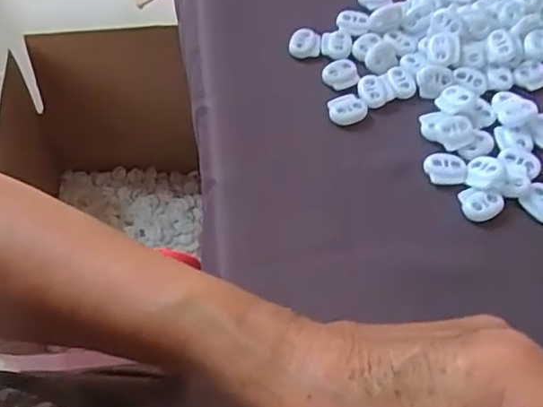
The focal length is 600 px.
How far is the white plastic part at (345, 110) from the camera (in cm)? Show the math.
Opposite edges: (327, 110), (368, 110)
Real size ≈ 2.4 cm
Size in pixels = 368 - 327 = 41 px
Distance from the camera = focal length · real size / size in pixels = 600 · 2.4 / 41 = 35.1 cm
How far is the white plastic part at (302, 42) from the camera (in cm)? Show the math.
Opposite edges: (288, 44), (320, 44)
Real size ≈ 2.0 cm
Size in pixels = 320 - 288 = 32 px
Distance from the camera = focal length · real size / size in pixels = 600 · 2.0 / 32 = 37.5 cm
